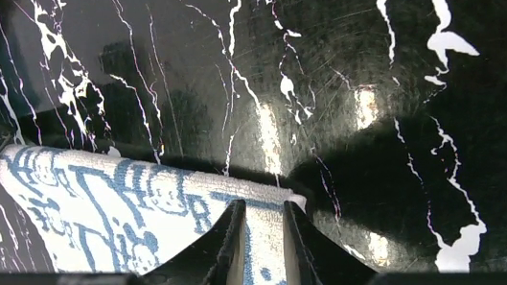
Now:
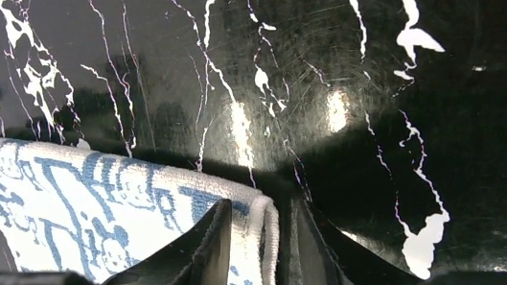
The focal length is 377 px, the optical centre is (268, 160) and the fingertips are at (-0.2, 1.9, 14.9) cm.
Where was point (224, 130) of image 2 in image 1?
[250, 138]
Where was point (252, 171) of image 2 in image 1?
[279, 178]
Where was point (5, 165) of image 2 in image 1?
[41, 173]
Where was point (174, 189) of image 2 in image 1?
[206, 194]
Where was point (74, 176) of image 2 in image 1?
[106, 183]
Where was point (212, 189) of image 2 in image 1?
[243, 193]
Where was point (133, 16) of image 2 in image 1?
[160, 26]
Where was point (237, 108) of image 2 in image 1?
[263, 116]
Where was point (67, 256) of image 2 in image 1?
[100, 260]
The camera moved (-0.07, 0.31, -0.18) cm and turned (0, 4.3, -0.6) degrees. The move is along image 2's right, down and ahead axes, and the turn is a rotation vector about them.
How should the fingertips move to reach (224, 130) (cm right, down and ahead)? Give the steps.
In image 1: (250, 138)
Lens distortion: small
Without the rotation = (250, 138) rotated by (0, -4.3, 0.6) degrees = (222, 138)
Disparity in y = 138 - 130 = 8 px, too small to triangulate
Estimated depth ~ 16.2 cm
Right of the camera = (x - centre x) * depth / focal length = (224 - 268) * 16.2 / 377 = -1.9 cm
Down from the camera = (y - centre y) * depth / focal length = (130 - 160) * 16.2 / 377 = -1.3 cm
Offset = (right, down, depth) - fingertips = (-1.9, -1.3, 16.2) - (-0.2, 1.9, 14.9) = (-1.7, -3.2, 1.3) cm
Is that point where the fingertips would close? no
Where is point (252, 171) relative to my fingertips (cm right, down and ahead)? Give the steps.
In image 1: (279, 178)
Lens distortion: small
Without the rotation = (279, 178) rotated by (0, -4.3, 0.6) degrees = (251, 178)
Disparity in y = 178 - 171 = 7 px, too small to triangulate
Estimated depth ~ 16.1 cm
Right of the camera = (x - centre x) * depth / focal length = (252 - 268) * 16.1 / 377 = -0.7 cm
Down from the camera = (y - centre y) * depth / focal length = (171 - 160) * 16.1 / 377 = 0.5 cm
Offset = (right, down, depth) - fingertips = (-0.7, 0.5, 16.1) - (-0.2, 1.9, 14.9) = (-0.5, -1.4, 1.2) cm
Is that point where the fingertips would close? no
